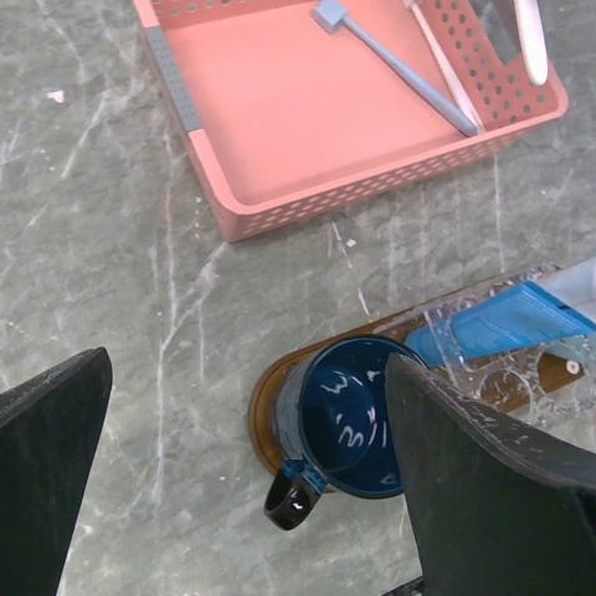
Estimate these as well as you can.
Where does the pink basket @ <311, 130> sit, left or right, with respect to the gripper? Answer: Right
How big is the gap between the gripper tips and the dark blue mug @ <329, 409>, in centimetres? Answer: Approximately 23 centimetres
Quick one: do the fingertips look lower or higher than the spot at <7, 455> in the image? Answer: Higher
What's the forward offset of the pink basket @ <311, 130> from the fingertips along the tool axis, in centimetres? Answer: Approximately 32 centimetres
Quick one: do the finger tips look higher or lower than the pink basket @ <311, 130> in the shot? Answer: Lower
